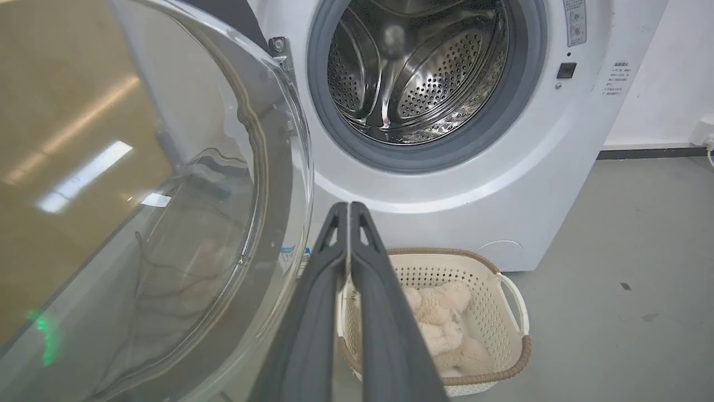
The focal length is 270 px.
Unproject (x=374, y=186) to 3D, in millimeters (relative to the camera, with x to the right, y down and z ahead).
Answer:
(34, -16, 511)

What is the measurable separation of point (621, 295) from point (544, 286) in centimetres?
17.1

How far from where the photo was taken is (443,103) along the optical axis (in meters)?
0.759

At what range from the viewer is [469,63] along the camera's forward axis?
2.302ft

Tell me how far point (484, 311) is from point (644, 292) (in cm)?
43.2

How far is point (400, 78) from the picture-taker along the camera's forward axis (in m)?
0.751

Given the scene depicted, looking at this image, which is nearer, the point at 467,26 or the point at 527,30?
the point at 527,30

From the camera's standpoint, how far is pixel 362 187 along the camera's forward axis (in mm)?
514

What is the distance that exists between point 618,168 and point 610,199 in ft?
0.790

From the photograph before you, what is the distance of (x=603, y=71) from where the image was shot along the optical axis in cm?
36.2

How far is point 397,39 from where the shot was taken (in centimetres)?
69.6

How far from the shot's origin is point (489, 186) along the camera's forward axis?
49.9 cm

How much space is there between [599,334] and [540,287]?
0.451ft

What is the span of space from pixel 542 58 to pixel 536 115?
90 mm

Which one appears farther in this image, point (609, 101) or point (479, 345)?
point (479, 345)

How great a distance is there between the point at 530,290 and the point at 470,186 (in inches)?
13.24

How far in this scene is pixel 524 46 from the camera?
367 mm

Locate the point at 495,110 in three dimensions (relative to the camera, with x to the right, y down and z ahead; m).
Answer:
(0.226, -0.138, 0.439)

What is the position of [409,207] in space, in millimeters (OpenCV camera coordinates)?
(102, 25, 529)

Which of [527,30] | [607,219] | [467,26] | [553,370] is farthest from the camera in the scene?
[607,219]

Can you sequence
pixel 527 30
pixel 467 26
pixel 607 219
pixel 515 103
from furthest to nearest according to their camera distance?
pixel 607 219, pixel 467 26, pixel 515 103, pixel 527 30

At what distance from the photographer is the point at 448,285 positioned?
22.27 inches
